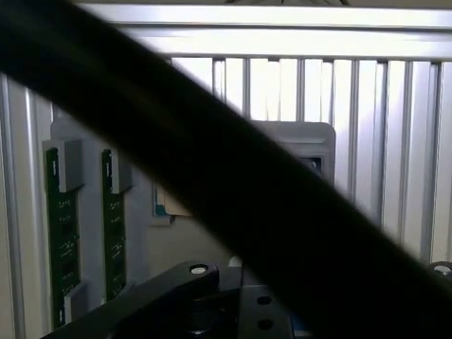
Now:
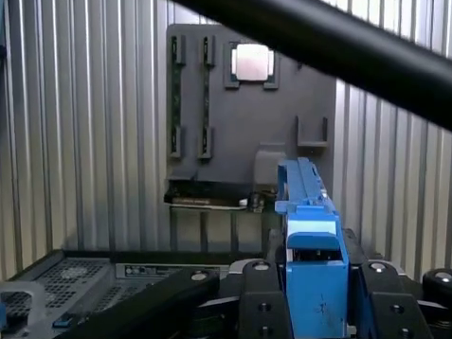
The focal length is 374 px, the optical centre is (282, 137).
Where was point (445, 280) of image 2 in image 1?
on the gripper
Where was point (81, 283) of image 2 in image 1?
out of view
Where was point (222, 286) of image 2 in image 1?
on the gripper
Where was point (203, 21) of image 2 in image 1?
hidden
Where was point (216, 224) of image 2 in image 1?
out of view
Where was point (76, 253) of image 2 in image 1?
out of view
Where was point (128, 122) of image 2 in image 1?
out of view
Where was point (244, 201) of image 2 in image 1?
out of view
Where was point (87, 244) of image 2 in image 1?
out of view
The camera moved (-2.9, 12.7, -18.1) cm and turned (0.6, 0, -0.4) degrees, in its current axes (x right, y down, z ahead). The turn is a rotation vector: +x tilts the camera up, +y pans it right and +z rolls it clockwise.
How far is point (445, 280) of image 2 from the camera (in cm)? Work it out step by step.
Same point in image 1: it moves with the camera, so can't triangulate
Depth by eye ~ 10.1 cm
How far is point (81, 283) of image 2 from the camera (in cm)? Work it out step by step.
Same point in image 1: out of view, so can't triangulate
Depth by eye ~ 41.1 cm
